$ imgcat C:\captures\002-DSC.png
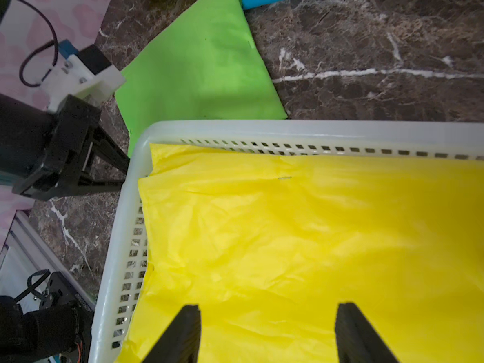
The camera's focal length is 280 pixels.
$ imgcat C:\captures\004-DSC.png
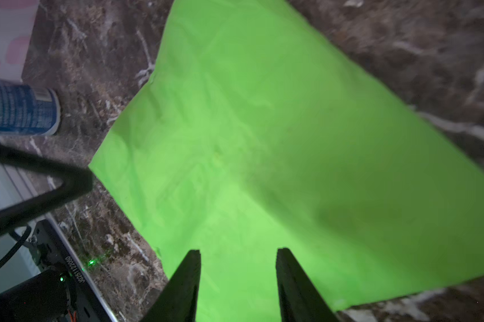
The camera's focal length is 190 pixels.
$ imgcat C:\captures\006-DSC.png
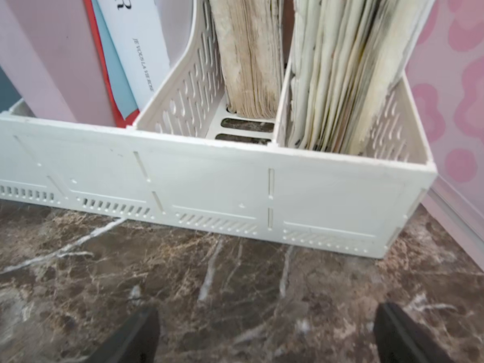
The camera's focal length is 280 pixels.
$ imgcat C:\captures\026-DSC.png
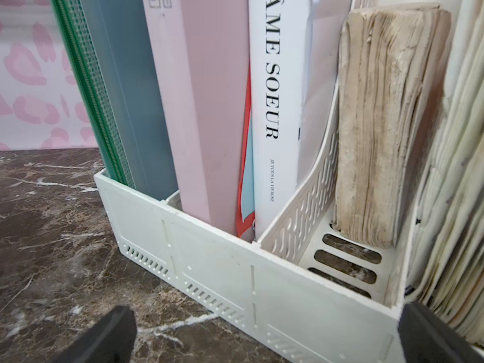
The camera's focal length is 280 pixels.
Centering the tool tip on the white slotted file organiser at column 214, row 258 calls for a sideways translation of three centimetres left.
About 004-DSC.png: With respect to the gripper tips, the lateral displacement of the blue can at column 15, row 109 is twenty-seven centimetres left.
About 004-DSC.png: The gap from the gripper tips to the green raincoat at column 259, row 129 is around eight centimetres.
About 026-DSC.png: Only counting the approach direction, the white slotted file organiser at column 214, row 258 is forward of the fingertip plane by eight centimetres.
